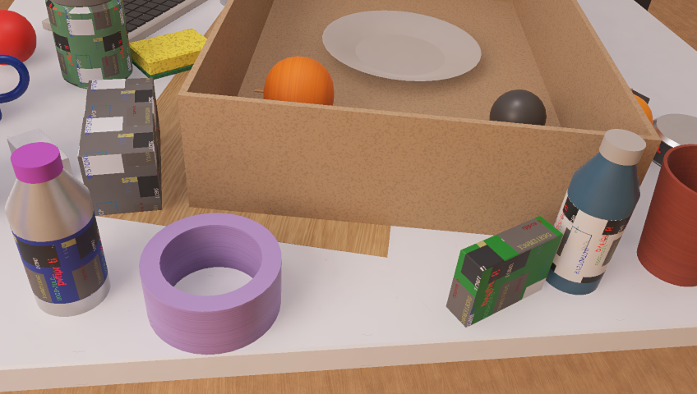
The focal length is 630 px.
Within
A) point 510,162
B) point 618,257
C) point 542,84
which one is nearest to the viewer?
point 510,162

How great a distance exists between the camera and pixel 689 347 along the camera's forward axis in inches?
67.07

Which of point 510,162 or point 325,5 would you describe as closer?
point 510,162

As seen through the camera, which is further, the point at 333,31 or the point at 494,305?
the point at 333,31

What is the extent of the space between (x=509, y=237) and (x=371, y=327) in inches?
5.09

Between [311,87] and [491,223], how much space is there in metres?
0.23

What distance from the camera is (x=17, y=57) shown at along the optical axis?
2.464 feet

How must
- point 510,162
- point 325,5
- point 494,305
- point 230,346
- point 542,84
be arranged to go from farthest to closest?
point 325,5, point 542,84, point 510,162, point 494,305, point 230,346

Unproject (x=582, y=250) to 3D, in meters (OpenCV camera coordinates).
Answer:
(0.190, 0.044, 0.513)

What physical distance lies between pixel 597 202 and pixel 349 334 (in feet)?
0.71

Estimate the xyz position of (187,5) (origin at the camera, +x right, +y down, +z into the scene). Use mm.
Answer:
(-236, -281, 925)

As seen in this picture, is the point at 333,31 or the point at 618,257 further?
the point at 333,31

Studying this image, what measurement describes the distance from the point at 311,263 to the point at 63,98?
0.38 m

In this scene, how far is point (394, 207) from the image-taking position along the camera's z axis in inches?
22.81

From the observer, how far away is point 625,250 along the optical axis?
0.59m

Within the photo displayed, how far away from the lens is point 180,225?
0.50 m

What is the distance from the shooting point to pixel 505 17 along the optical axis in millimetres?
1003

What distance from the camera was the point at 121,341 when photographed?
1.538ft

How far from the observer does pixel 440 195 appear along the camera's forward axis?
0.57m

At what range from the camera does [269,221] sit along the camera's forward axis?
0.59 meters

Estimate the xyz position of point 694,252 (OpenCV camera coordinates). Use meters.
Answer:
(0.290, 0.046, 0.529)

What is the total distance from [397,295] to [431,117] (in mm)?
150

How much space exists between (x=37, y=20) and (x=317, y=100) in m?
0.48
